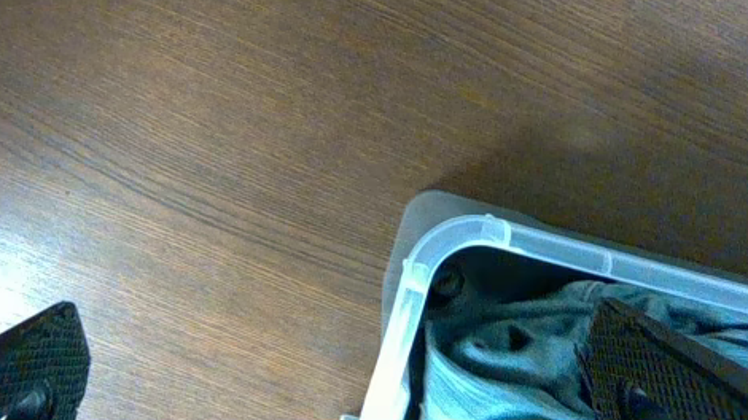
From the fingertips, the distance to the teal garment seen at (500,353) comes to 15.2 cm.
